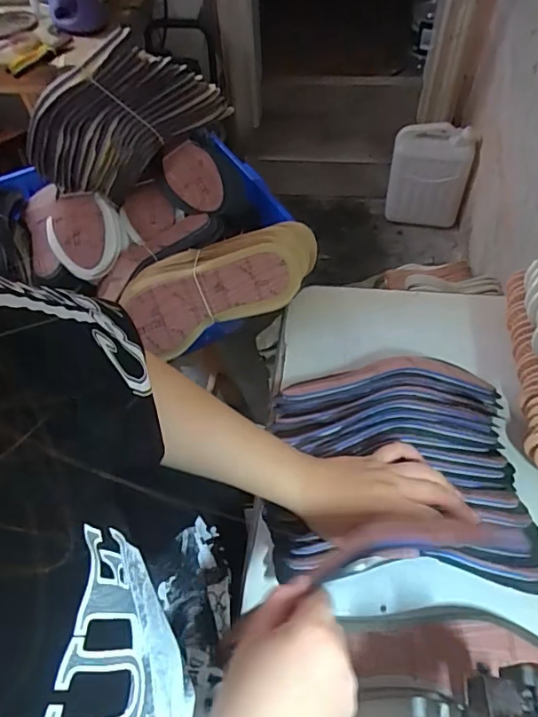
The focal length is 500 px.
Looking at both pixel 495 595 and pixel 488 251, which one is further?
pixel 488 251

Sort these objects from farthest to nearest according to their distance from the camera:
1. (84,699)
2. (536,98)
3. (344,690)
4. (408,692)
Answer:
(536,98) → (408,692) → (344,690) → (84,699)

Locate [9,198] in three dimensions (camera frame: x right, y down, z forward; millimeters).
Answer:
(-445, -274, 858)

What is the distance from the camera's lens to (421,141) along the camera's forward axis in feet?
5.33

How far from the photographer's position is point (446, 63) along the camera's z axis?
1.58 meters

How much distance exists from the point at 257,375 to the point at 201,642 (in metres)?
1.20

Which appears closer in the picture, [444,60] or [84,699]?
[84,699]

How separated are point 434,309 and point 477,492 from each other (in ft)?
0.94

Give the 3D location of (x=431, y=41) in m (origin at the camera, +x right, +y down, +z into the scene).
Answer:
(0.531, -1.034, 1.633)

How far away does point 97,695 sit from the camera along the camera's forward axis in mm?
233

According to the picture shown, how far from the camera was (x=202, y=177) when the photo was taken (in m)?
0.78

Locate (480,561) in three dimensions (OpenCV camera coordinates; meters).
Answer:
(0.190, 0.182, 0.450)

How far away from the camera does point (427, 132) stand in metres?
1.62

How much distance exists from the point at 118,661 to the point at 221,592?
0.702 feet

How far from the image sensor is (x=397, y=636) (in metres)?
0.45

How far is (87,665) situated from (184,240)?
0.61 meters

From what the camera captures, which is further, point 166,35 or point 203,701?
point 166,35

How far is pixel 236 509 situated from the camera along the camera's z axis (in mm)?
572

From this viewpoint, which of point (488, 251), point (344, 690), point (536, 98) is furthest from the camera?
point (488, 251)

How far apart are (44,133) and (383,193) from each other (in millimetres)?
1486

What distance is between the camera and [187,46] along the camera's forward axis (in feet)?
5.15

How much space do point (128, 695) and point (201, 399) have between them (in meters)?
0.26

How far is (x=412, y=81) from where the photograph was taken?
71.64 inches
